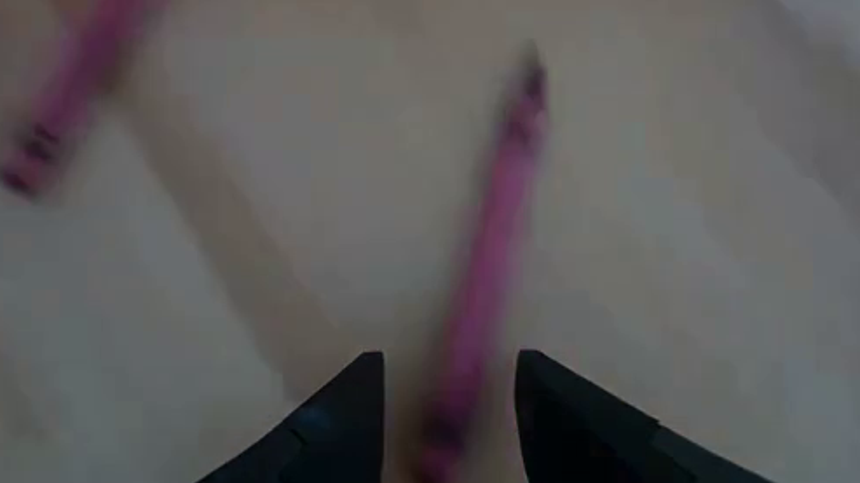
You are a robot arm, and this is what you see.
the magenta-pink crayon at (32, 164) alignment move from the gripper's centerline - Left by 9.3 centimetres, then up by 3.4 centimetres
forward TCP travel left to the magenta crayon at (473, 323) - 0.8 centimetres
lateral correction for the magenta crayon at (473, 323) - Right by 0.4 centimetres
gripper-frame vertical shift to the magenta crayon at (473, 323) - Up by 0.5 centimetres
